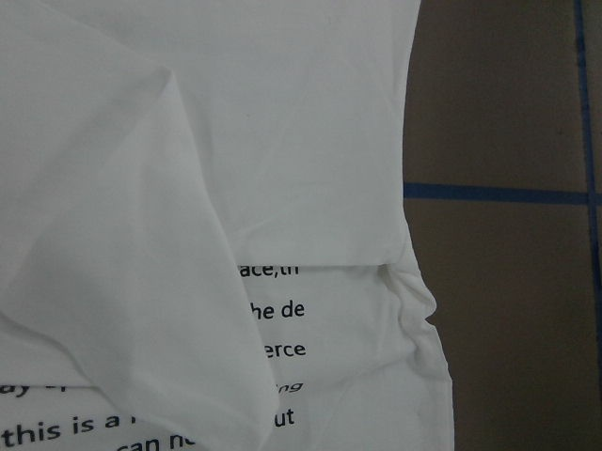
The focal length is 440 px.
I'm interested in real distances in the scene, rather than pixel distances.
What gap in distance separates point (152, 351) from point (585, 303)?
32.4 cm

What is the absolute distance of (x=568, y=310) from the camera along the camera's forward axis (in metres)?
0.33

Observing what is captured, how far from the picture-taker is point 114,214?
7.69 inches

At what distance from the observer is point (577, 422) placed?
1.075ft

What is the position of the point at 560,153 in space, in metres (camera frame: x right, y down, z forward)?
(0.202, -0.058, 0.342)

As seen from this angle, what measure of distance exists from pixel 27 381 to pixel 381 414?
0.18 meters

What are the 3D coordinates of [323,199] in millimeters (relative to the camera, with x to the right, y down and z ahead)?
(12, -16, 248)

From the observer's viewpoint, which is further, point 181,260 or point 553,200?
point 553,200

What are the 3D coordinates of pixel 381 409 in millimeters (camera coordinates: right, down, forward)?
(47, 107, 259)

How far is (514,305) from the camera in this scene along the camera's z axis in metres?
0.31

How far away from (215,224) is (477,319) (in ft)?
0.62

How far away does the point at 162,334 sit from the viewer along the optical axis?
20.0cm

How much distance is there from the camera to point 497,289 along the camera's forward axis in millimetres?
303

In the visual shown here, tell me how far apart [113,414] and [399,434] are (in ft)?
0.54

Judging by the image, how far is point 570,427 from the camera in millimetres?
324

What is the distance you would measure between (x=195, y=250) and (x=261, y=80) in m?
0.10

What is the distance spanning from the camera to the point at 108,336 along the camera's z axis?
19.1cm

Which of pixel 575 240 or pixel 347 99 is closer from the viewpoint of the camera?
pixel 347 99

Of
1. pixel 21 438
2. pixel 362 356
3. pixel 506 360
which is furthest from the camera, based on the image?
pixel 506 360

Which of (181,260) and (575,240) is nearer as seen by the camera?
(181,260)

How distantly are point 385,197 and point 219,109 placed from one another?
0.357ft

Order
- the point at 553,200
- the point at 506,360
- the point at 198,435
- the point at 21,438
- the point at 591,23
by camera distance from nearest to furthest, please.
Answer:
1. the point at 21,438
2. the point at 198,435
3. the point at 506,360
4. the point at 553,200
5. the point at 591,23

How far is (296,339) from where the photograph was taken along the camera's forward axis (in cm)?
23.4
